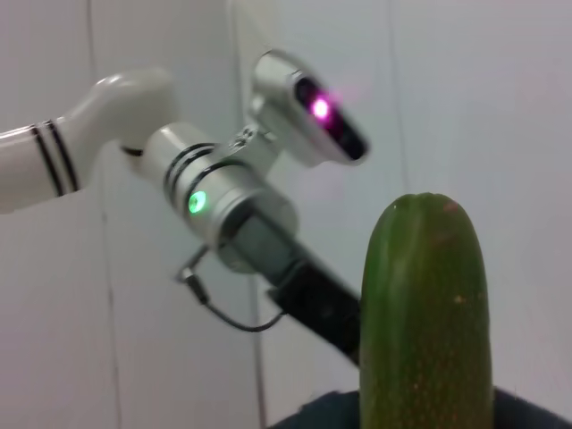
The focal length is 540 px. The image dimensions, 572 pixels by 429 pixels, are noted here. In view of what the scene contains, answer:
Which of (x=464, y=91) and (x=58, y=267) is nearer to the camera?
(x=464, y=91)

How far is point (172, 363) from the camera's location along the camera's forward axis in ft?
4.05

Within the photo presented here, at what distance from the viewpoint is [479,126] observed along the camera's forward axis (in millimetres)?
533

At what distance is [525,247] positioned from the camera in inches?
19.44

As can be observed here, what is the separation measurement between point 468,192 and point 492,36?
152mm

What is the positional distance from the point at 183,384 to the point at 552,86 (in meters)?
1.04

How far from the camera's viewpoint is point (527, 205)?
487 mm

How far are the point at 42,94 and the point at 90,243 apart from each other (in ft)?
1.07

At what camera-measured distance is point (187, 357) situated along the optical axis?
1.25m

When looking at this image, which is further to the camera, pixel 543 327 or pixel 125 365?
pixel 125 365

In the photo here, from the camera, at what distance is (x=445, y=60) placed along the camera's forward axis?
22.34 inches

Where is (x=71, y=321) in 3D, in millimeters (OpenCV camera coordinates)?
(-477, 225, 1176)

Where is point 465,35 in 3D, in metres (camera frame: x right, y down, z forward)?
(0.169, -0.178, 0.535)

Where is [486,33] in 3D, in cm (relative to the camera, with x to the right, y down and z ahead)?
(18.1, -17.1, 50.9)

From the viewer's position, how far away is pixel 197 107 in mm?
1187

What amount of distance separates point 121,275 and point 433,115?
848mm

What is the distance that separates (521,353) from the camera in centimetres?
51.0

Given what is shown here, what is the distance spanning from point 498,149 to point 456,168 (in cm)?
6.4

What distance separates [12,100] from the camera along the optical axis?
1.12 meters

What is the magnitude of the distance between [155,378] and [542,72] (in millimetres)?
1040

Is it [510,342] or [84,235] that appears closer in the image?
[510,342]
